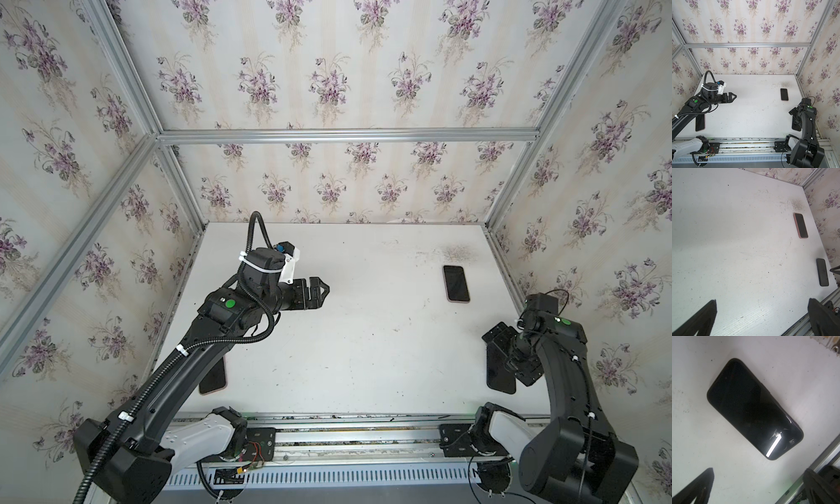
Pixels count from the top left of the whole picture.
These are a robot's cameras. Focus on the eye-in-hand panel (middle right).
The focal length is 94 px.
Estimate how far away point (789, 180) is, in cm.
66.4
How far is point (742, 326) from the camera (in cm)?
30.1
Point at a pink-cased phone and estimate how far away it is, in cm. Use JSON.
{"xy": [800, 226], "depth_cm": 56.1}
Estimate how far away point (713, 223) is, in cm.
33.8
